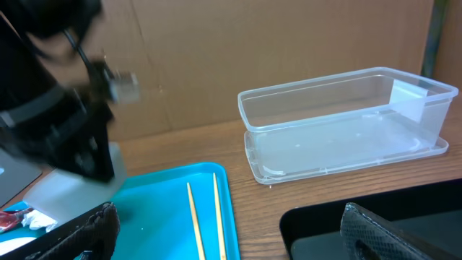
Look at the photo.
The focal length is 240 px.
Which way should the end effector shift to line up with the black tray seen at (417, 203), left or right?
right

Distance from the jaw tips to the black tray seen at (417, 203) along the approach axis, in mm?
142

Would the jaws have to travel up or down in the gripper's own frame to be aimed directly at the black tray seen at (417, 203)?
down

